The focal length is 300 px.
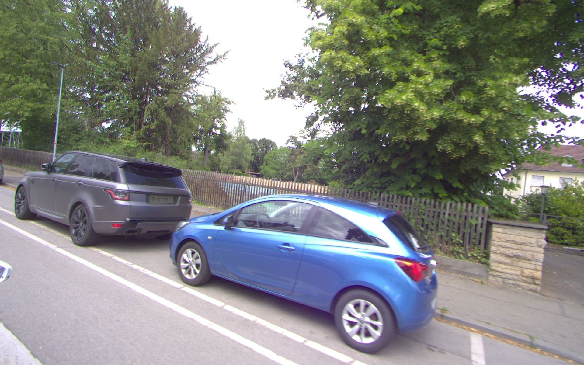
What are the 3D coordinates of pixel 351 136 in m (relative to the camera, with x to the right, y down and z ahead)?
(1.42, -1.29, 7.38)

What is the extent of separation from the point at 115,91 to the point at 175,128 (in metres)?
3.85

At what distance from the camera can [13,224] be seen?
642 centimetres

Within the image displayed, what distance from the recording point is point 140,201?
5.43 meters

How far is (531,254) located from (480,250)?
2.84 feet

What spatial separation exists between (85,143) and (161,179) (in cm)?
1343

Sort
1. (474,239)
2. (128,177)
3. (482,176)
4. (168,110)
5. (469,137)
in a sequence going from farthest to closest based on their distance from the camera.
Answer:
1. (168,110)
2. (482,176)
3. (474,239)
4. (469,137)
5. (128,177)

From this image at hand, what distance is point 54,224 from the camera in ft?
22.9

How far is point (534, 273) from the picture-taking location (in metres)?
5.64

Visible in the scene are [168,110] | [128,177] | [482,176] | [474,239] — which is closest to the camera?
[128,177]

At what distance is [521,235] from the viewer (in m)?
5.78

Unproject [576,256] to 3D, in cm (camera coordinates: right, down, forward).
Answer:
(1042, 235, 1106)

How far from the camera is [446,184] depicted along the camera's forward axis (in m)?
7.71

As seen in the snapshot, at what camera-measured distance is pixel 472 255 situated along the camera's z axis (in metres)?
6.40

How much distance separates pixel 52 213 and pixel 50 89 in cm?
1720

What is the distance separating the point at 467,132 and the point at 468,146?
341 mm

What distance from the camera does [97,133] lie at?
57.5ft

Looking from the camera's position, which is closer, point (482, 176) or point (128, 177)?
point (128, 177)

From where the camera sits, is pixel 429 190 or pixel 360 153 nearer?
pixel 429 190

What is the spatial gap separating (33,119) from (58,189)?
62.6ft

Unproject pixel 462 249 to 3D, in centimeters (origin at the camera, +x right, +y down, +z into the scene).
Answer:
(364, 123, 645)

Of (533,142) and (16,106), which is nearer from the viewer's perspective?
(533,142)

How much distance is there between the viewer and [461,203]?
7.15 metres
